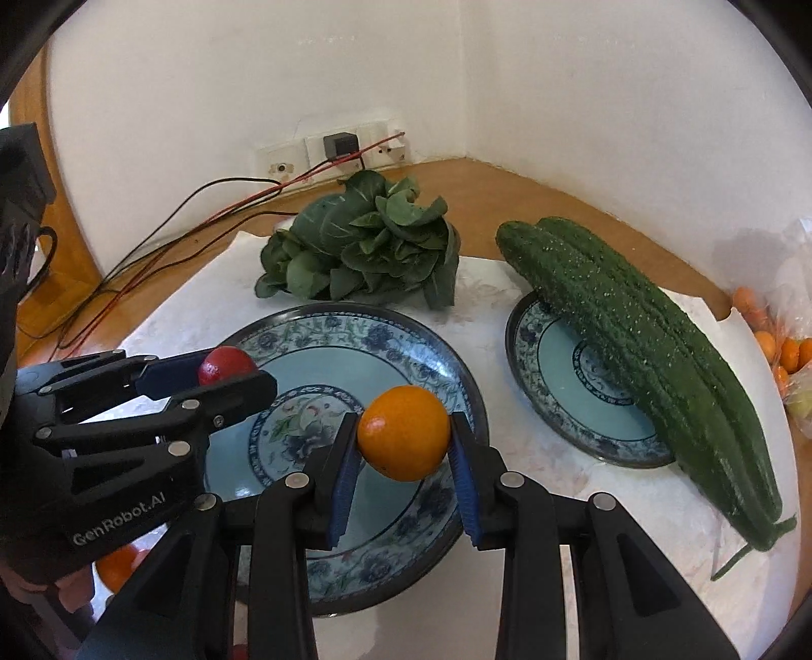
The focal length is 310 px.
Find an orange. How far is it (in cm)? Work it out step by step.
Position in the image: (404, 429)
Endpoints: (384, 474), (426, 389)
Apparent size = √((426 - 384)² + (474 - 389)²) = 95 px
True size ≈ 3.3 cm
Distance = focal length · true size / apparent size = 310 · 3.3 / 95 = 10.8 cm
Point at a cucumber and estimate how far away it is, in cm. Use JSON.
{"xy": [669, 315], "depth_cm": 13.3}
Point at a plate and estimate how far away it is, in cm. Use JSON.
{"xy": [331, 356], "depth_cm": 18.6}
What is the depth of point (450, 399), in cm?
15.3
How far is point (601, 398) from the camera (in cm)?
15.2
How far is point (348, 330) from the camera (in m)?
0.19
